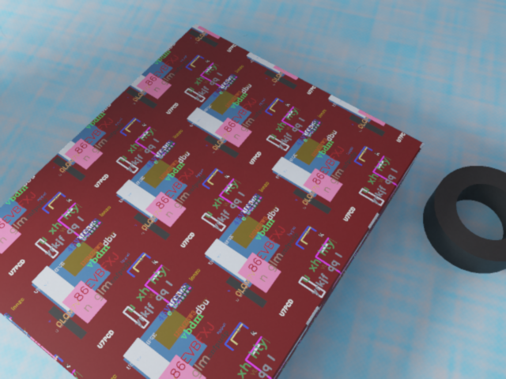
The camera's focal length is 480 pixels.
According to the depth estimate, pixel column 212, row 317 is 19.5 centimetres from the camera.
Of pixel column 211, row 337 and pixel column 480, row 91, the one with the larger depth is pixel column 480, row 91.
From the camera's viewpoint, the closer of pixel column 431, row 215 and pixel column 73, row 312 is pixel column 73, row 312.
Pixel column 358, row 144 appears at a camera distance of 23.5 centimetres.
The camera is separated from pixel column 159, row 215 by 21.7 centimetres.
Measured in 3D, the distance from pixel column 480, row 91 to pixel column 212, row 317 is 22.7 centimetres.
